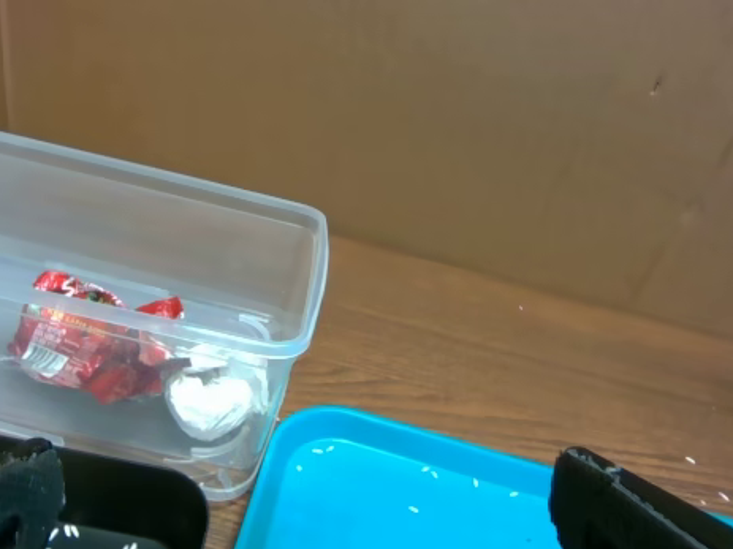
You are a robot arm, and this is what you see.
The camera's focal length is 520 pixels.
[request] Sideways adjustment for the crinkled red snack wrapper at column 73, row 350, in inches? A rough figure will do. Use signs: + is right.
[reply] -4
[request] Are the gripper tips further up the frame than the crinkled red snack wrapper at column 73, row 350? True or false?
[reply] False
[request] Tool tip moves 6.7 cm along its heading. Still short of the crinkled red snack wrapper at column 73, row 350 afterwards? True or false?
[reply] True
